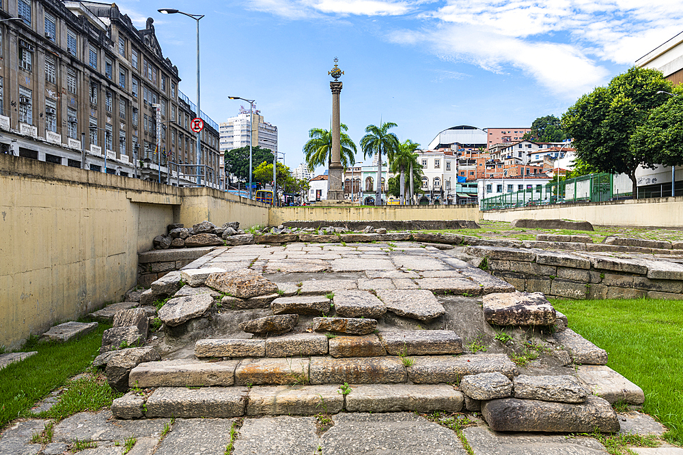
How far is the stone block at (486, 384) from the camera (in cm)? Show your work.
Edge pixels: (459, 388), (512, 384)
Real size ≈ 33.3 cm
Apparent size = √((512 − 459)² + (388 − 384)²) = 53 px
Focal length ≈ 410 px
Depth = focal length × real size / apparent size = 410 × 33.3 / 53 = 257.6 cm
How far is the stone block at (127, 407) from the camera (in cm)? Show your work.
Edge pixels: (111, 405), (143, 405)
Real size ≈ 20.2 cm
Apparent size = 143 − 111 = 32 px
Depth = focal length × real size / apparent size = 410 × 20.2 / 32 = 258.8 cm
